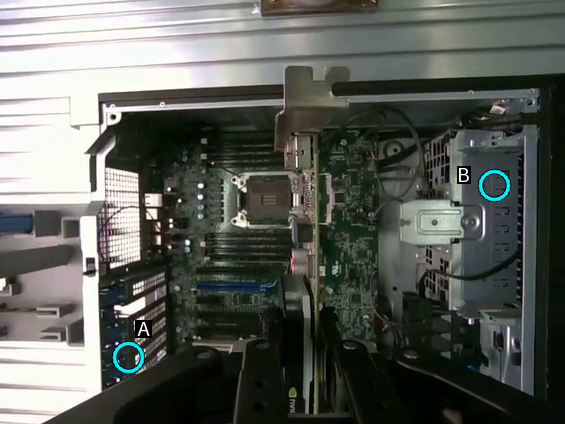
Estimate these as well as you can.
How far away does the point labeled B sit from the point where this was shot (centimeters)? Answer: around 36.2 cm
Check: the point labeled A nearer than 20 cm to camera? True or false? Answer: false
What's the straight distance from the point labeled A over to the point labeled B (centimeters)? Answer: around 43.6 cm
